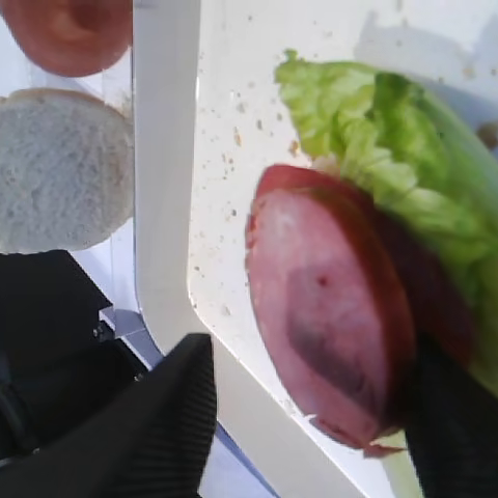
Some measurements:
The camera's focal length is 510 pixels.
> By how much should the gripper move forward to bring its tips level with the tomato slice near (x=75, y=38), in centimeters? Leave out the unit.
11.9
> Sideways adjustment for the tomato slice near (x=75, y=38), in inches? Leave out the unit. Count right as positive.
-3.6
